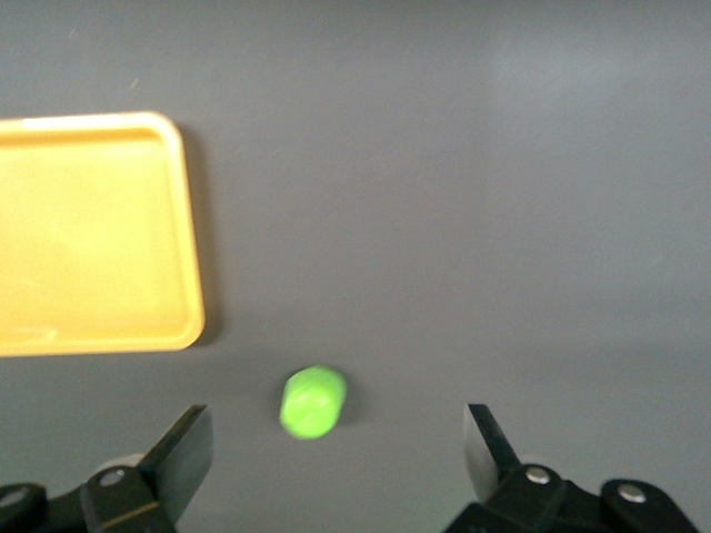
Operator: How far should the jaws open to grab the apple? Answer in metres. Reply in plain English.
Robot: 0.068 meters wide.
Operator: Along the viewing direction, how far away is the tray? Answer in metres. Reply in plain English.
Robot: I'd say 0.499 meters.
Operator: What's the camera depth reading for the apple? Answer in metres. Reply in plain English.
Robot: 0.475 meters from the camera.
